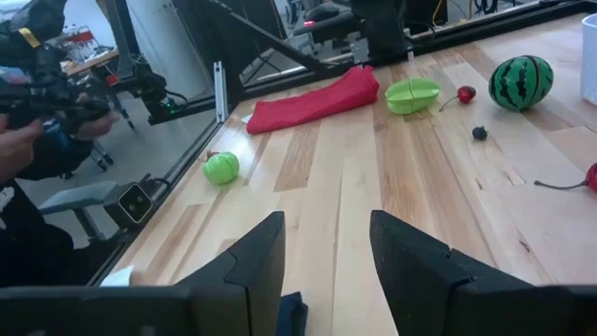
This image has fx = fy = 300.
[request] Does the TCP fall short of the small dark blue berry after 10 centimetres along its heading?
[reply] Yes
[request] From the wrist camera's point of view, how high or low is the watermelon ball at 520,80 relative to the gripper's aim in centimeters? Round it. Say it as you would aloud.
[reply] Three centimetres up
[request] Would the gripper have to move left or right to meet the small stem at 583,183?
[reply] Right
[request] Does reaching the small dark blue berry mean moving the hand left or right?
[reply] Right
[request] What's the range from the camera to the watermelon ball at 520,80 in centimeters? Round it. Say it as you would aloud.
[reply] Thirty-four centimetres
